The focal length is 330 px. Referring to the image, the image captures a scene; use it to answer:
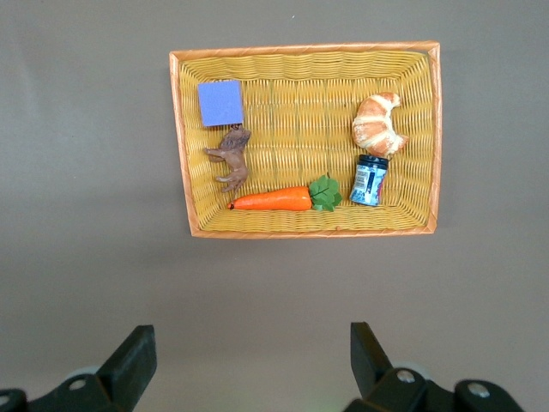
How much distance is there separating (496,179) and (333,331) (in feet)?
1.294

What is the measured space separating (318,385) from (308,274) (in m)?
0.234

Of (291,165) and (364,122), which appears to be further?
(291,165)

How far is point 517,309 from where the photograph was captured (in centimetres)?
60.6

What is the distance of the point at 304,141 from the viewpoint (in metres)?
0.557

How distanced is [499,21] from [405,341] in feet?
1.857

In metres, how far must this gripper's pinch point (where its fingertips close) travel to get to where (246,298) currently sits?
0.469

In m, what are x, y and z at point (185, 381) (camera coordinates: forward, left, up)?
(0.656, 0.180, -0.347)

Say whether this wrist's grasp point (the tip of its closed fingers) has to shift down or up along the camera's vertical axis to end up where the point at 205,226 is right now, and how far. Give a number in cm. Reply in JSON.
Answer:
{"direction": "up", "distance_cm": 2.9}

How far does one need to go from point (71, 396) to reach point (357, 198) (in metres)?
0.483

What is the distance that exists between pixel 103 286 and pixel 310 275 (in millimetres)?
389

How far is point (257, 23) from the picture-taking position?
52.8cm

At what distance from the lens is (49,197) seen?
594 millimetres

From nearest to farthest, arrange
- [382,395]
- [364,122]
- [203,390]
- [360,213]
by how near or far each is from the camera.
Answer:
[382,395] < [364,122] < [360,213] < [203,390]

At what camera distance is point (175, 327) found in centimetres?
63.4

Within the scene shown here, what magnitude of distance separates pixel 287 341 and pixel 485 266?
0.387 m

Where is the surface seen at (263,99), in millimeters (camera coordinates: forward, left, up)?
(545, 21, 178)

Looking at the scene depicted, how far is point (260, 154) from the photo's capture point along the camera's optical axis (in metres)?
0.563

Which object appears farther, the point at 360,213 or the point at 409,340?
the point at 409,340

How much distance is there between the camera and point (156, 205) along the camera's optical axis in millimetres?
590

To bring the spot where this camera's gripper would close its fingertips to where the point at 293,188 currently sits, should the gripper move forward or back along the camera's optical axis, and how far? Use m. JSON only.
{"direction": "forward", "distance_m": 0.391}

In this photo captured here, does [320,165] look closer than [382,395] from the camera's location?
No

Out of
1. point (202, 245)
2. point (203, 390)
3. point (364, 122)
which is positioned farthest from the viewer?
point (203, 390)

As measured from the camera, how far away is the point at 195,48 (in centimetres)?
53.8

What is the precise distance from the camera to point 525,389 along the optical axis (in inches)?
25.04

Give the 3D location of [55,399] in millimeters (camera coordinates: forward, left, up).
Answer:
(97, 65, -57)

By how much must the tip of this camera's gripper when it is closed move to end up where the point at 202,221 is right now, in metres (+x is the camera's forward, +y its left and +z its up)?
(0.376, 0.109, 0.038)
